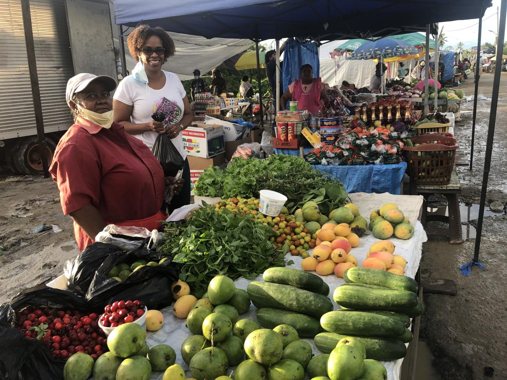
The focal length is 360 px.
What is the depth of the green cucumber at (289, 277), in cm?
183.3
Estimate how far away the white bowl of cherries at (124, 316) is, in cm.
156.8
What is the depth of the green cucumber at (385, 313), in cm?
164.0
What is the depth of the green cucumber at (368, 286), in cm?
177.5
